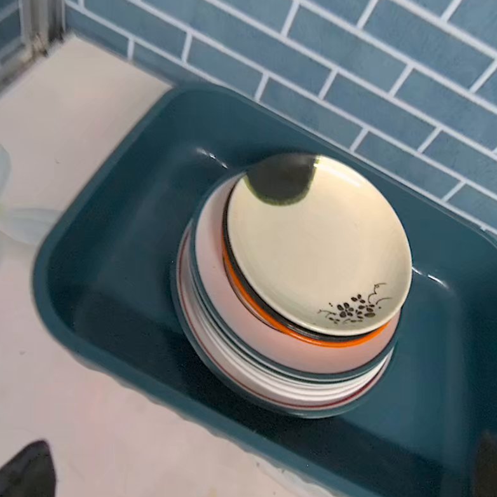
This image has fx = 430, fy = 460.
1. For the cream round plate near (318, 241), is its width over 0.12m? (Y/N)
Y
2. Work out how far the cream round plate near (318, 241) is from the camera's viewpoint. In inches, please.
approx. 14.1in
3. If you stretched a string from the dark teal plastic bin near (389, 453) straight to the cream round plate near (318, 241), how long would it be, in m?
approx. 0.160m
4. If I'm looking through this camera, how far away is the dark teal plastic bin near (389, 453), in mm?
approx. 326mm
